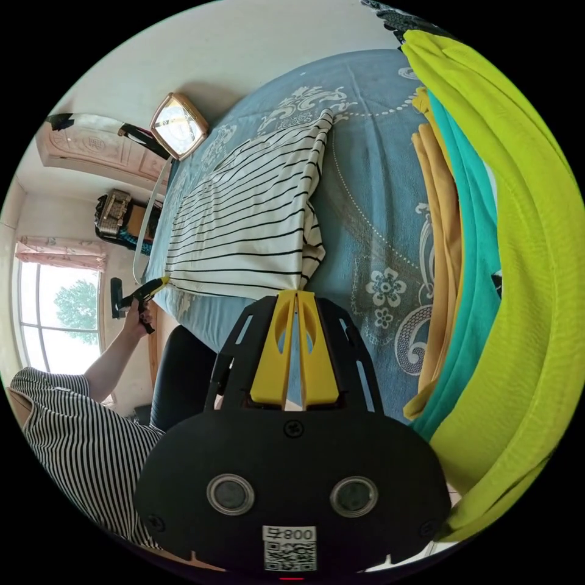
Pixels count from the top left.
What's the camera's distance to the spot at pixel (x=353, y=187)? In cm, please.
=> about 20.9 cm
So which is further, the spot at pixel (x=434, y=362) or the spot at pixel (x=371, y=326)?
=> the spot at pixel (x=371, y=326)
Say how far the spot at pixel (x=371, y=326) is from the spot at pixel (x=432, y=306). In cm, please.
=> about 7.3 cm
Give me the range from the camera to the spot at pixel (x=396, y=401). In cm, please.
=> about 15.7 cm
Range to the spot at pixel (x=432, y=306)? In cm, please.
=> about 13.8 cm
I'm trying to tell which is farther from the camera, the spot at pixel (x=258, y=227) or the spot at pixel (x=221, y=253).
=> the spot at pixel (x=221, y=253)
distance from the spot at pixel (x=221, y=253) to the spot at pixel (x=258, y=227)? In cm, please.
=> about 12.0 cm
